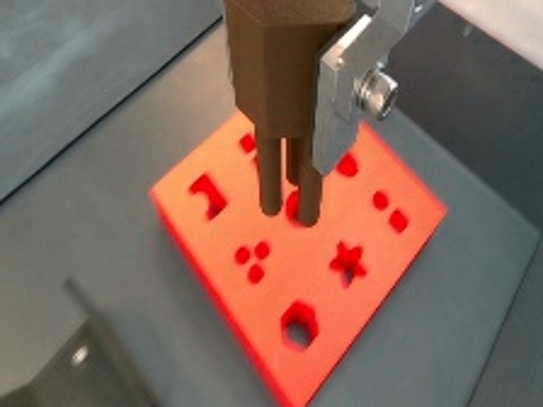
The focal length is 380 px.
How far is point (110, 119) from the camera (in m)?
0.51
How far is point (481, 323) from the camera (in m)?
0.42
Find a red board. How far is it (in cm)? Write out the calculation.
Pixel: (294, 296)
Edge pixels: (219, 306), (389, 148)
Size in the image = √((389 - 219)² + (306 - 148)²) = 232 px
Physical size ≈ 23.6 cm
Distance from the camera = focal length × physical size / size in the image = 380 × 23.6 / 232 = 38.7 cm
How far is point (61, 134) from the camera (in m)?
0.48
